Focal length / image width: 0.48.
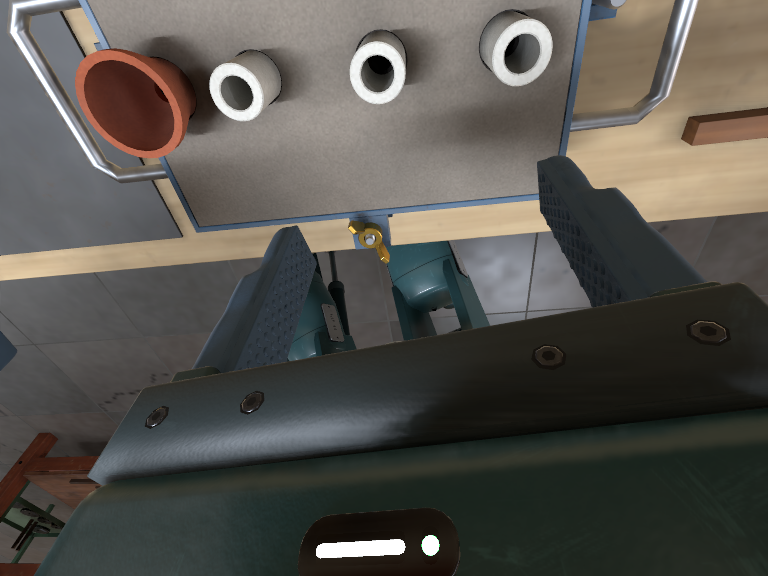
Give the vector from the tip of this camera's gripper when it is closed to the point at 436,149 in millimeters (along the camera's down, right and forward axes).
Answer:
(-69, 25, 119)

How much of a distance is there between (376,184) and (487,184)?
0.082m

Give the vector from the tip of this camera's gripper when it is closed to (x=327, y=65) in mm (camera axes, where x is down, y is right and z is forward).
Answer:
(-110, -47, 89)

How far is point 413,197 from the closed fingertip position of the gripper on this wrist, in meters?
0.149

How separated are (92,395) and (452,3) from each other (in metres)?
2.576

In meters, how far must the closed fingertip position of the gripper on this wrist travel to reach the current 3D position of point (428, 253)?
0.425

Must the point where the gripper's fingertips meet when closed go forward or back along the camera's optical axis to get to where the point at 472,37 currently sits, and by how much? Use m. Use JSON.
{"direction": "forward", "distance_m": 0.077}

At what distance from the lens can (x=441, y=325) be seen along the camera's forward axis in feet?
5.360

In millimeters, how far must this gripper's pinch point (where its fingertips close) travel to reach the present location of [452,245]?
459

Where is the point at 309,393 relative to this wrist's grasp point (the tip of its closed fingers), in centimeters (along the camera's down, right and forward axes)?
(4.6, -2.5, -8.3)

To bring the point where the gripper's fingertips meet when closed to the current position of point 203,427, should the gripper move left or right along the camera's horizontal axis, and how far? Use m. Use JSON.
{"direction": "left", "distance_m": 0.044}

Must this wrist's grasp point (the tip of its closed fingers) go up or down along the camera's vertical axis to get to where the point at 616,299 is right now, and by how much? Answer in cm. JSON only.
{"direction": "down", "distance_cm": 3.0}

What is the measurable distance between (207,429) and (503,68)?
21.6cm

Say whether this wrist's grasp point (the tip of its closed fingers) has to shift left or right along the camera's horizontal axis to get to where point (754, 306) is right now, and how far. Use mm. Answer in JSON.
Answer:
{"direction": "right", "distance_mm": 39}

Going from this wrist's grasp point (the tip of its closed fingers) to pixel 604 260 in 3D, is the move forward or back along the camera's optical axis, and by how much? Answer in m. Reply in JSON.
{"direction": "back", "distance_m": 0.062}

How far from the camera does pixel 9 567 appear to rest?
1789 mm

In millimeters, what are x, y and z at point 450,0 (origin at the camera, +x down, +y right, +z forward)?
(-161, 37, 216)

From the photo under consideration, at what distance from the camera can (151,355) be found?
1844 mm

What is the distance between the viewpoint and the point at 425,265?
567mm

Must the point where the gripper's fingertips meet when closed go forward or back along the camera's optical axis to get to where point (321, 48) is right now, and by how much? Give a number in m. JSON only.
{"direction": "forward", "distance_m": 0.083}
